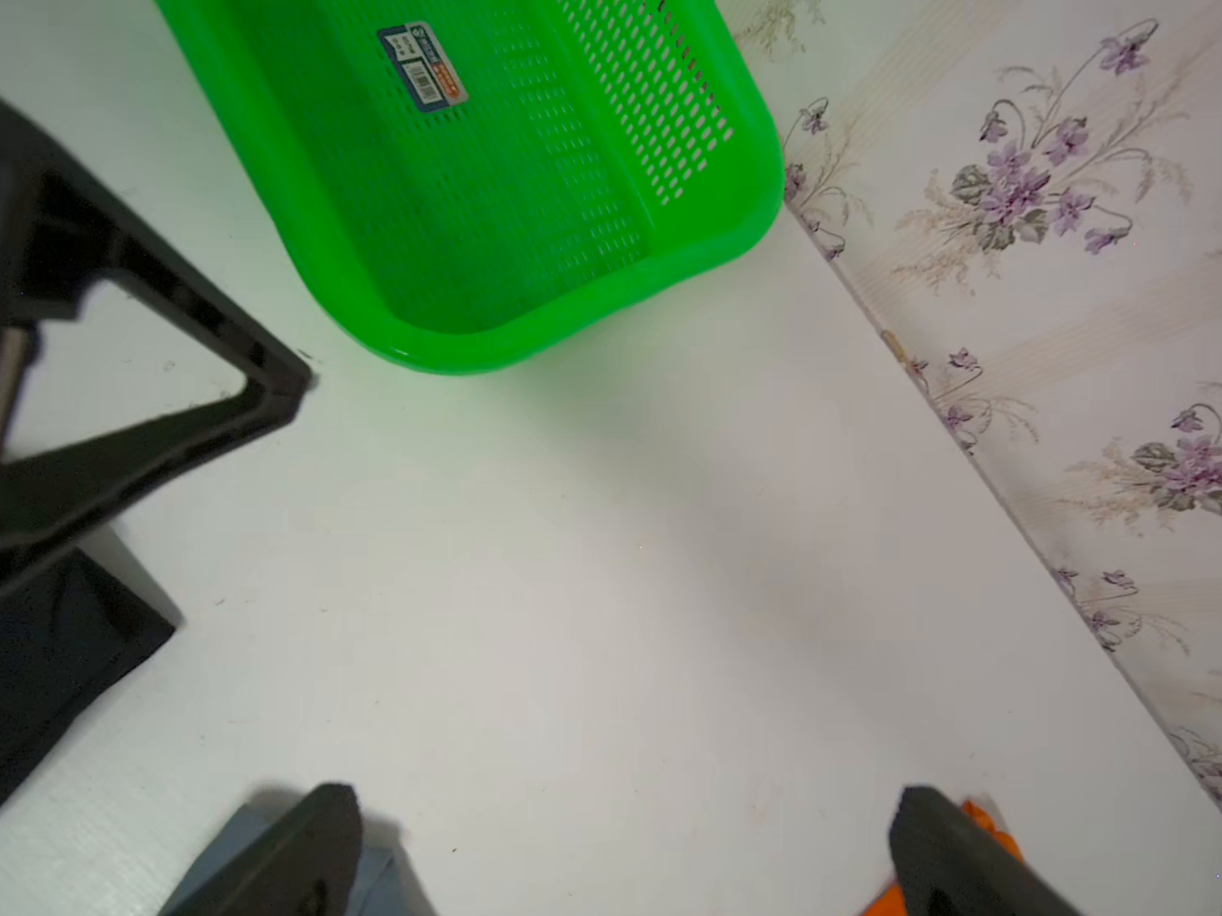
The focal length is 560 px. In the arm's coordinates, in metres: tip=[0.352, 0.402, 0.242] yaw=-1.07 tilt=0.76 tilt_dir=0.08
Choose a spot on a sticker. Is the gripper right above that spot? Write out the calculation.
Sticker: at (411, 43)
Spot straight below the gripper: (466, 686)
Error right in the image ≈ -0.057 m
Error up in the image ≈ 0.364 m
Image right, in the arm's axes = (cos(yaw), sin(yaw)) = (cos(-1.07), sin(-1.07)) = (0.480, -0.877)
Image up, in the arm's axes = (-sin(yaw), cos(yaw)) = (0.877, 0.480)
Move = error right × image right + error up × image up = -0.057 × (0.480, -0.877) + 0.364 × (0.877, 0.480) = (0.292, 0.225) m
Goal = tip + move = (0.352, 0.402) + (0.292, 0.225) = (0.644, 0.627) m
Distance to move = √(0.292² + 0.225²) = 0.369 m
Lined up (within 0.02 m)? 0.369 ≥ 0.02, so no
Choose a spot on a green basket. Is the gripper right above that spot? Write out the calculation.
Green basket: at (471, 223)
Spot straight below the gripper: (466, 686)
Error right in the image ≈ -0.013 m
Error up in the image ≈ 0.258 m
Image right, in the arm's axes = (cos(yaw), sin(yaw)) = (cos(-1.07), sin(-1.07)) = (0.480, -0.877)
Image up, in the arm's axes = (-sin(yaw), cos(yaw)) = (0.877, 0.480)
Move = error right × image right + error up × image up = -0.013 × (0.480, -0.877) + 0.258 × (0.877, 0.480) = (0.220, 0.135) m
Goal = tip + move = (0.352, 0.402) + (0.220, 0.135) = (0.572, 0.537) m
Distance to move = √(0.220² + 0.135²) = 0.258 m
Lined up (within 0.02 m)? 0.258 ≥ 0.02, so no
